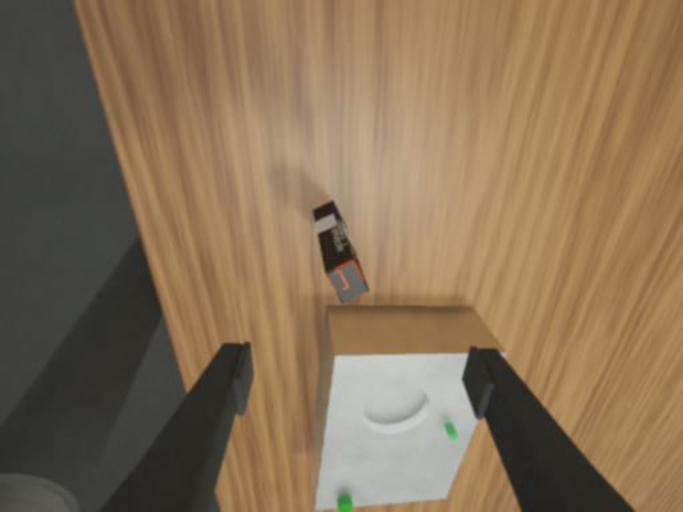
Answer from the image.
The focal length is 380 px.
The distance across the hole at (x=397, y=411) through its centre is 0.05 metres.
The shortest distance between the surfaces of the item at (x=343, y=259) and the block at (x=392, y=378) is 0.06 metres.
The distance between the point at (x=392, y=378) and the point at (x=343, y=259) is 0.11 metres.
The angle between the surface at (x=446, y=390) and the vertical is 90 deg.
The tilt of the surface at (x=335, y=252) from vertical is 0 deg.
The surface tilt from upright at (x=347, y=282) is 90 deg.
